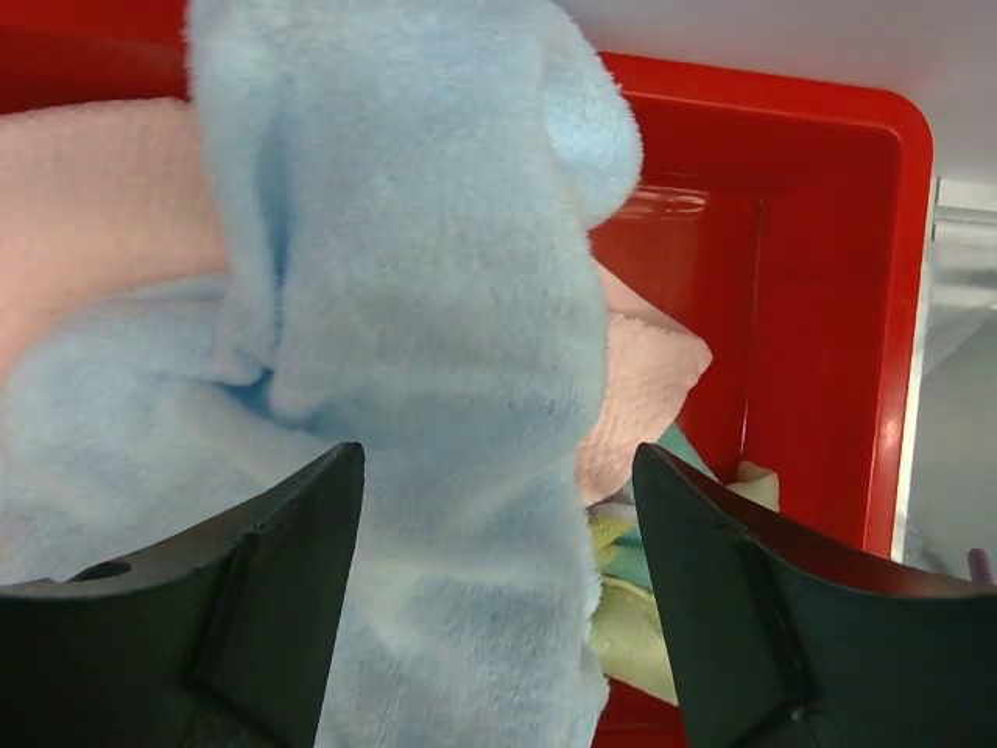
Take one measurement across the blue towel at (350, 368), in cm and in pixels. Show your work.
True size ≈ 17.3 cm
Edge pixels: (35, 348), (603, 384)
Size in the image = √((603 - 35)² + (384 - 348)²) = 569 px
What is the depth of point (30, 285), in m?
0.205
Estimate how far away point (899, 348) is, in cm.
21.2
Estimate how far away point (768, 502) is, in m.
0.252
